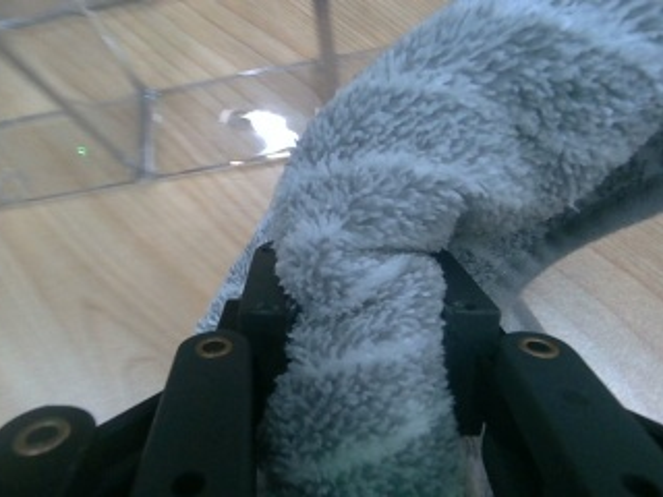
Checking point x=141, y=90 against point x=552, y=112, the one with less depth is point x=552, y=112.
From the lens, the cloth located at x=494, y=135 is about 8.0 centimetres away.
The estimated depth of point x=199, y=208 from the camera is 17.2 centimetres.
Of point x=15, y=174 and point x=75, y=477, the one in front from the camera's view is point x=75, y=477.
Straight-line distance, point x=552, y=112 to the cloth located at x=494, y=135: 1.0 centimetres.
